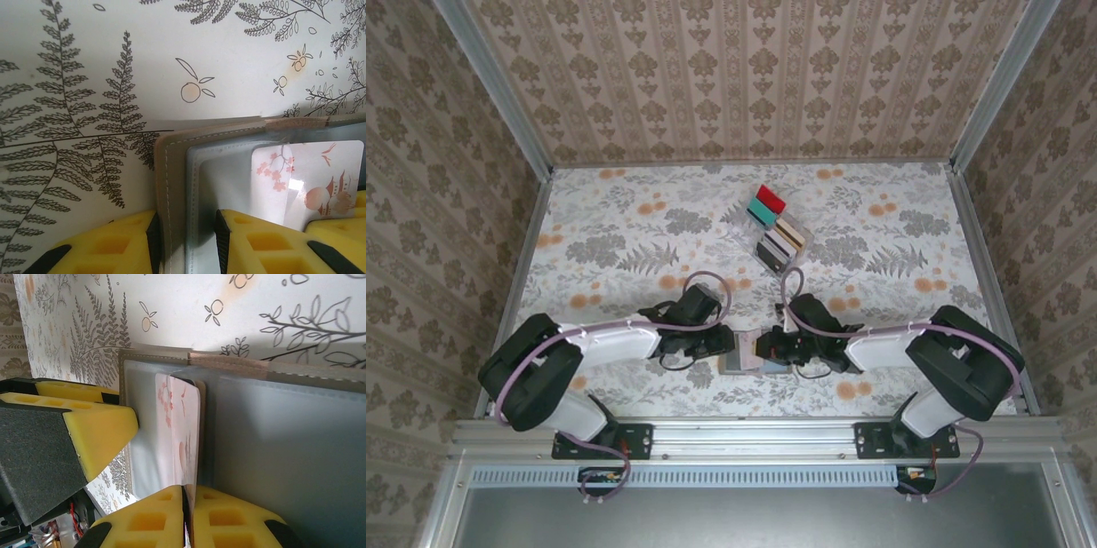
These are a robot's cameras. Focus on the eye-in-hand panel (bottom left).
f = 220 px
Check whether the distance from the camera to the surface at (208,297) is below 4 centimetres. No
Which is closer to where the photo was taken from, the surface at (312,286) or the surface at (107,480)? The surface at (312,286)
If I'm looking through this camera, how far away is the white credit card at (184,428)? About 8.4 centimetres
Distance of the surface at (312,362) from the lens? About 6.5 centimetres
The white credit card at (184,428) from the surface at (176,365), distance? About 3.3 centimetres
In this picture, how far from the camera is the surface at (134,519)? About 6.8 centimetres
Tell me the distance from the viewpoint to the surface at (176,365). About 10.2 centimetres
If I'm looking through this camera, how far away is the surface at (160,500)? About 7.7 centimetres
